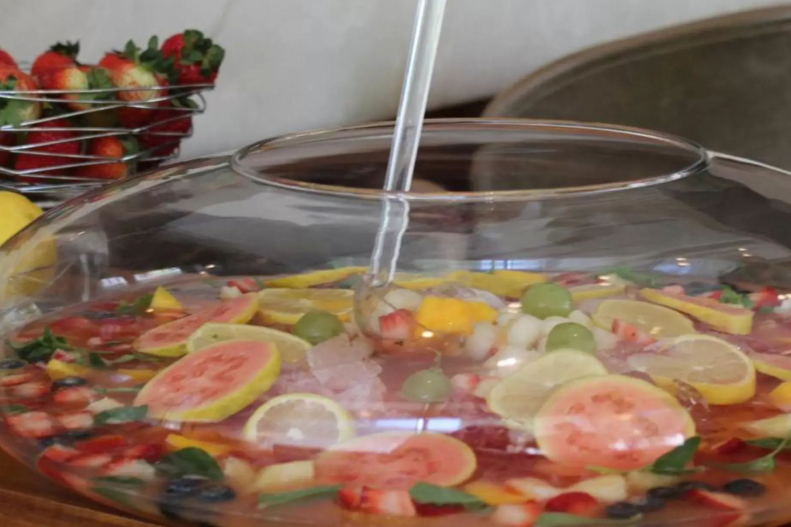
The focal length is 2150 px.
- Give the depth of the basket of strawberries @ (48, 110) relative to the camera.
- around 4.8ft
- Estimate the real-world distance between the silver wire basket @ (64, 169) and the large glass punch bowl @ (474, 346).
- around 1.7ft
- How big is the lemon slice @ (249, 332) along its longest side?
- around 0.2ft
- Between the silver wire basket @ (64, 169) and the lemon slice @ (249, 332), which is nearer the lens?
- the lemon slice
